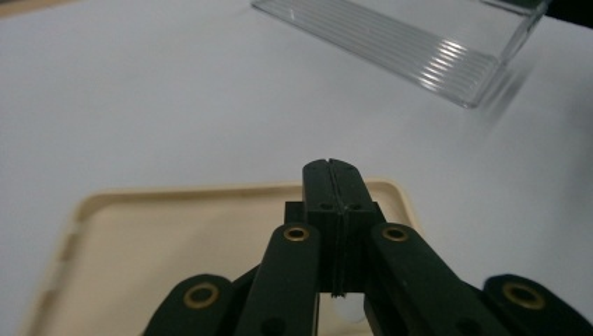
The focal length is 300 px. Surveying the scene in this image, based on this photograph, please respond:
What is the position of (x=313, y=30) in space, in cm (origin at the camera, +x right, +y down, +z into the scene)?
(1.6, -13.5, 29.7)

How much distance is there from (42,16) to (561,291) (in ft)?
1.466

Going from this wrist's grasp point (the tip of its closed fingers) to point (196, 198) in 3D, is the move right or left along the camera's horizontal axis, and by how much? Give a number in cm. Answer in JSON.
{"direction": "left", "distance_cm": 6.5}

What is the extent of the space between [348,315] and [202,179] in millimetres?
106

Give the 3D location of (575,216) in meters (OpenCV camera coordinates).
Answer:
(0.161, 0.028, 0.174)

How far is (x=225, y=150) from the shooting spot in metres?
0.191

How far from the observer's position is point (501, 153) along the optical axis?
0.669 feet

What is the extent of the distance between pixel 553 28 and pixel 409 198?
329 millimetres

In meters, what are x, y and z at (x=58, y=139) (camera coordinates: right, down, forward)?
(-0.151, -0.018, 0.190)

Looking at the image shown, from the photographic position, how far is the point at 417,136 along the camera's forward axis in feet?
0.688

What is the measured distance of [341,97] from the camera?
23.4 centimetres

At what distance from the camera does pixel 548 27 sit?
0.343 metres

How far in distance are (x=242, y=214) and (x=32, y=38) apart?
0.867ft

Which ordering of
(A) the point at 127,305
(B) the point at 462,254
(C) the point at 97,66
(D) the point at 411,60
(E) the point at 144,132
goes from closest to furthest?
(A) the point at 127,305, (B) the point at 462,254, (E) the point at 144,132, (C) the point at 97,66, (D) the point at 411,60

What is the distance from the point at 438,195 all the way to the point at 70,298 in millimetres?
192

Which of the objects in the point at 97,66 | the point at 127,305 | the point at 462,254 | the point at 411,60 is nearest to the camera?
the point at 127,305

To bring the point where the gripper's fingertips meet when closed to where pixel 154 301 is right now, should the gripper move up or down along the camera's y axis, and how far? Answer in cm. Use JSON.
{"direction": "down", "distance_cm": 5.1}

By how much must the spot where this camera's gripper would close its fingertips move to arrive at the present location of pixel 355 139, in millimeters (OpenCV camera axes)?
(30, -27, 91)

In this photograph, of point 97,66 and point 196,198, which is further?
point 97,66

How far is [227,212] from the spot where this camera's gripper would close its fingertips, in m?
0.070

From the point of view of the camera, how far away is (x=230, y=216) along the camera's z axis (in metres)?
0.161

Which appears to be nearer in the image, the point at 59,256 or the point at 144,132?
the point at 59,256

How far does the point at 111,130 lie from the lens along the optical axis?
0.647ft

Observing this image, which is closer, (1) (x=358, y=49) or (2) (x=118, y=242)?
(2) (x=118, y=242)

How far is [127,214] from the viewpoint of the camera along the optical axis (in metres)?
0.158

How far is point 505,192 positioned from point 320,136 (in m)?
0.118

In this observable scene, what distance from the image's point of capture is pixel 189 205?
0.537 feet
